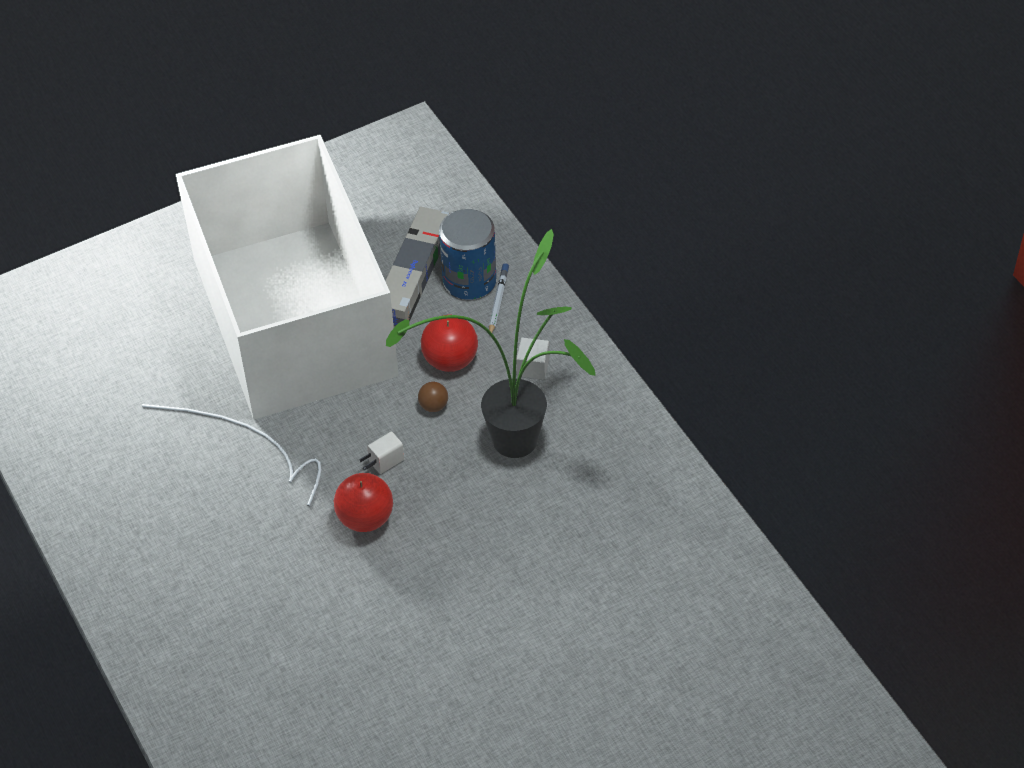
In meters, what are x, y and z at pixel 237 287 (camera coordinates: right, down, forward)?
(-0.377, -0.133, 2.853)

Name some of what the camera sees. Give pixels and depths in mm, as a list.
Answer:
- pencil [498, 297]: 2825 mm
- box [414, 263]: 2827 mm

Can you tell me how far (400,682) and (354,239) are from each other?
61.4cm

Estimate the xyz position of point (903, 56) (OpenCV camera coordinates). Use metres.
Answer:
(0.782, -0.654, 4.151)

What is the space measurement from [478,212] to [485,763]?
30.36 inches

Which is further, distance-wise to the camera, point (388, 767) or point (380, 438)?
point (380, 438)

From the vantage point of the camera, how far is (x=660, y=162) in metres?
3.983

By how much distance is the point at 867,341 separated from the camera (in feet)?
12.140

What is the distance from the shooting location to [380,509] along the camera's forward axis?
2.561 m

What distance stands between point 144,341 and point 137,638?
1.531 feet

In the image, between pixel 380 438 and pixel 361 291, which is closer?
pixel 380 438

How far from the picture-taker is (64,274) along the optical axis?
2878 mm

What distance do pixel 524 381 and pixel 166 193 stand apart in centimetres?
151.6

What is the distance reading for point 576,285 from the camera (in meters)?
3.795

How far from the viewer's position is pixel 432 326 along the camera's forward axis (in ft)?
8.933

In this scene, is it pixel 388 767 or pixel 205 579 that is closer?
pixel 388 767

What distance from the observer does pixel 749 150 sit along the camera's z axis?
3.998m

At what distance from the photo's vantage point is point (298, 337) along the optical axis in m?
2.624
